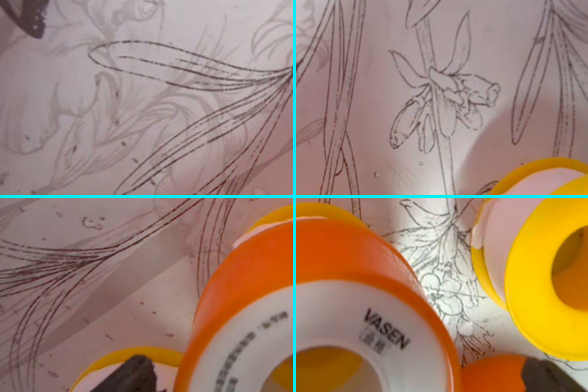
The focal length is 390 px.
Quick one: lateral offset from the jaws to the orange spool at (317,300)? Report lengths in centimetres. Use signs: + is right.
-0.6
